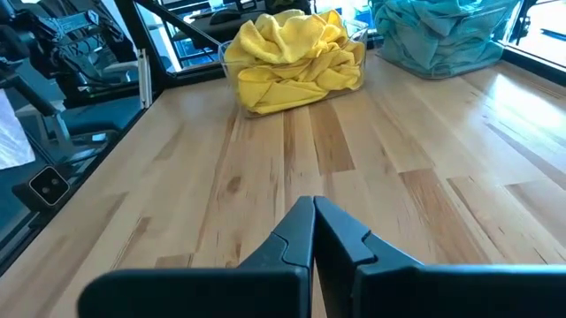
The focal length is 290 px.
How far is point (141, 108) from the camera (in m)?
0.678
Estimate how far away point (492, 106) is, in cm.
40.2
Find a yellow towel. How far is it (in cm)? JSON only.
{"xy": [294, 60], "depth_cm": 44.9}
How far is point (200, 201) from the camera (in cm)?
35.3
